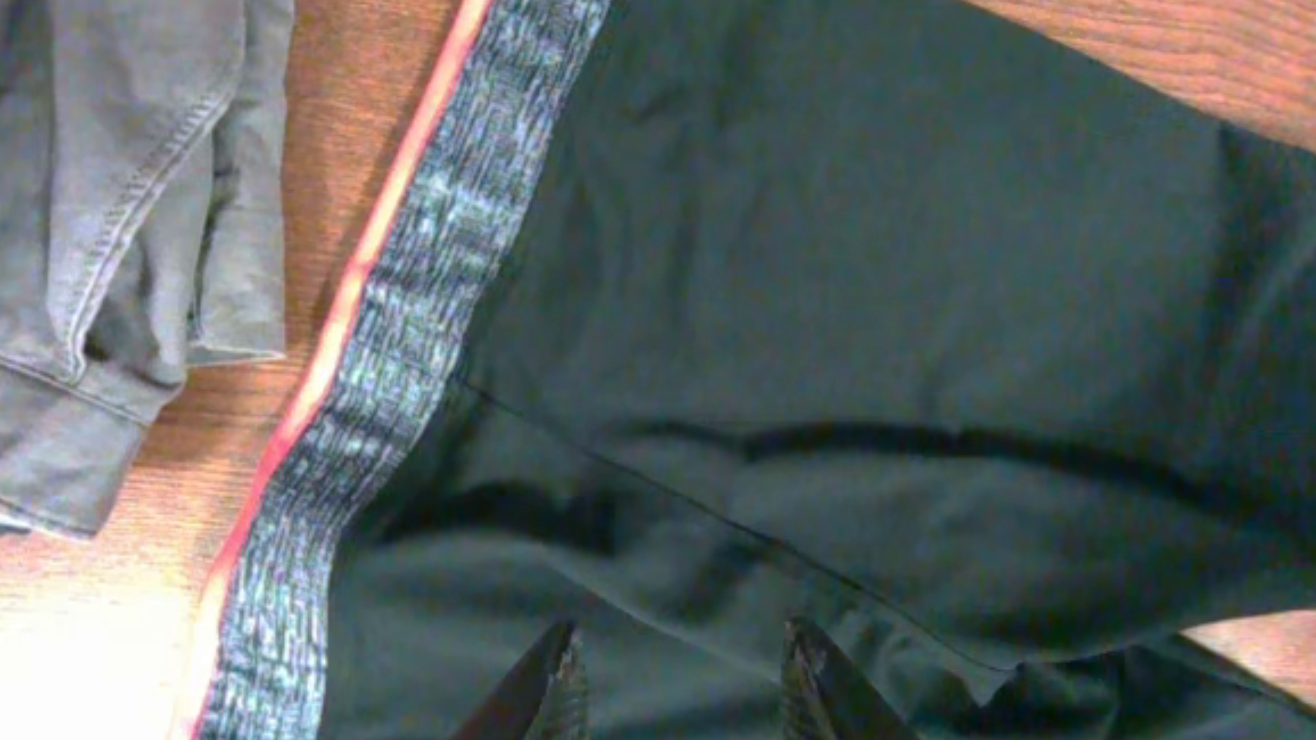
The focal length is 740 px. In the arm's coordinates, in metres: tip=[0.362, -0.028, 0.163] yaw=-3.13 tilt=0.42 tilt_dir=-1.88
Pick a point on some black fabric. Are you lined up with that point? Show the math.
Black fabric: pixel (873, 329)
Where the gripper would land: (619, 461)
Offset right in the image ≈ 0.095 m
Offset up in the image ≈ 0.049 m
Image right, in the arm's axes = (cos(yaw), sin(yaw)) = (cos(-3.13), sin(-3.13)) = (-1.000, -0.012)
Image up, in the arm's axes = (-sin(yaw), cos(yaw)) = (0.012, -1.000)
Move = offset right × image right + offset up × image up = 0.095 × (-1.000, -0.012) + 0.049 × (0.012, -1.000) = (-0.094, -0.050) m
New position = tip + move = (0.362, -0.028) + (-0.094, -0.050) = (0.268, -0.078) m
Distance to move = √((-0.094)² + (-0.050)²) = 0.106 m
Lined up (within 0.02 m)? 0.106 ≥ 0.02, so no
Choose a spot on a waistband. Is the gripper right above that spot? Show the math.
Waistband: pixel (392, 376)
Where the gripper would land: (619, 461)
Offset right in the image ≈ -0.078 m
Offset up in the image ≈ 0.030 m
Image right, in the arm's axes = (cos(yaw), sin(yaw)) = (cos(-3.13), sin(-3.13)) = (-1.000, -0.012)
Image up, in the arm's axes = (-sin(yaw), cos(yaw)) = (0.012, -1.000)
Move = offset right × image right + offset up × image up = -0.078 × (-1.000, -0.012) + 0.030 × (0.012, -1.000) = (0.078, -0.029) m
New position = tip + move = (0.362, -0.028) + (0.078, -0.029) = (0.440, -0.057) m
Distance to move = √(0.078² + (-0.029)²) = 0.083 m
Lined up (within 0.02 m)? 0.083 ≥ 0.02, so no
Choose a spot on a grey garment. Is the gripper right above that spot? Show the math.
Grey garment: pixel (96, 215)
Where the gripper would land: (619, 461)
Offset right in the image ≈ -0.141 m
Offset up in the image ≈ 0.074 m
Image right, in the arm's axes = (cos(yaw), sin(yaw)) = (cos(-3.13), sin(-3.13)) = (-1.000, -0.012)
Image up, in the arm's axes = (-sin(yaw), cos(yaw)) = (0.012, -1.000)
Move = offset right × image right + offset up × image up = -0.141 × (-1.000, -0.012) + 0.074 × (0.012, -1.000) = (0.142, -0.072) m
New position = tip + move = (0.362, -0.028) + (0.142, -0.072) = (0.504, -0.100) m
Distance to move = √(0.142² + (-0.072)²) = 0.159 m
Lined up (within 0.02 m)? 0.159 ≥ 0.02, so no
